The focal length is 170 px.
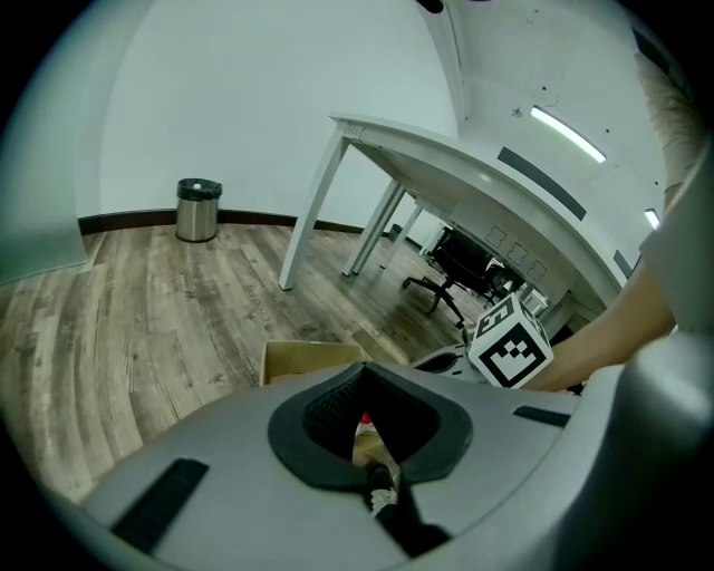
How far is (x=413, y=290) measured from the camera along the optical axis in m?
1.598

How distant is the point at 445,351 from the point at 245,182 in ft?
4.376

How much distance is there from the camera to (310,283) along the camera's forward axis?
2.988ft

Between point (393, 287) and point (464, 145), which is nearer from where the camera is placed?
point (464, 145)

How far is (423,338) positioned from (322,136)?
5.317ft

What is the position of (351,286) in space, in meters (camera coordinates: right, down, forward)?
(-0.049, 0.016, 1.105)

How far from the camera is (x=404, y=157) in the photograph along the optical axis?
0.419 metres

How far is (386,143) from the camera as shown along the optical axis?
0.382 meters

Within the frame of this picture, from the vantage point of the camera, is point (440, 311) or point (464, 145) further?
point (440, 311)

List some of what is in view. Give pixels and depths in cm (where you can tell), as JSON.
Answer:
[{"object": "office chair", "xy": [457, 262], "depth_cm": 131.2}, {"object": "box", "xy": [302, 360], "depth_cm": 46.6}, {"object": "small bin", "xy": [198, 211]}]

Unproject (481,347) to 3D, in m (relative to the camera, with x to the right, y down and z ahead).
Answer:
(0.113, 0.059, 0.131)

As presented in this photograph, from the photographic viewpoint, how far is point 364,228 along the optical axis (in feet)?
7.459

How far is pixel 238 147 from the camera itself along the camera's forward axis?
0.695 meters

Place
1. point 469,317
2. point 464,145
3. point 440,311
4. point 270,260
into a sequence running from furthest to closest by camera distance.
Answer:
point 469,317
point 440,311
point 270,260
point 464,145

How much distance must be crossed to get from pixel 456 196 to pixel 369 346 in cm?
72.6

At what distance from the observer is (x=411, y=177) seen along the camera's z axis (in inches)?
29.49

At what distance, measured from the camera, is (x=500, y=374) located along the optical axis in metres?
0.118

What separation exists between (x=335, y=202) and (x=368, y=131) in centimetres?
128.2
